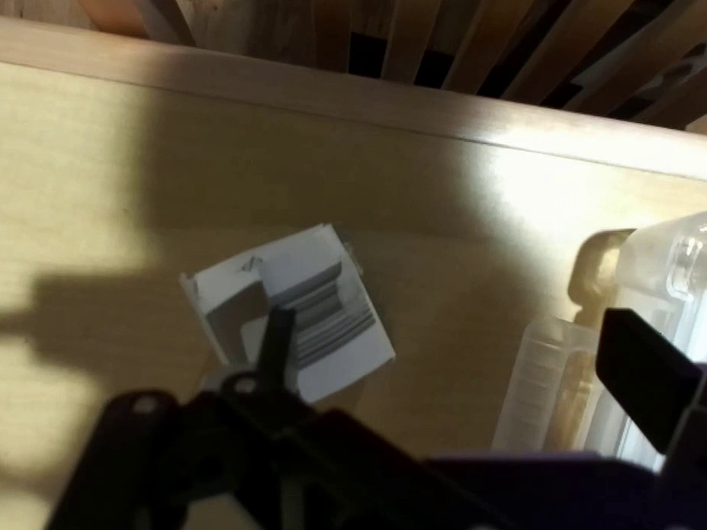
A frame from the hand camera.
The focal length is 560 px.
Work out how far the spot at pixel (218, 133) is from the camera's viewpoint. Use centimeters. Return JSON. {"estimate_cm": 26.6}
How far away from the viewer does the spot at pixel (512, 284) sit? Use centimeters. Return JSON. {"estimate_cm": 27.3}
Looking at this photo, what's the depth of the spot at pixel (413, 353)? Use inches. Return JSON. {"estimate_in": 10.7}
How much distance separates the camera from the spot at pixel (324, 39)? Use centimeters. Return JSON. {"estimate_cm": 32.8}
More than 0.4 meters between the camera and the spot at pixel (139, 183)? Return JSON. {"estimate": false}
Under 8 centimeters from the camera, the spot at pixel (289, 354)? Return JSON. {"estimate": false}
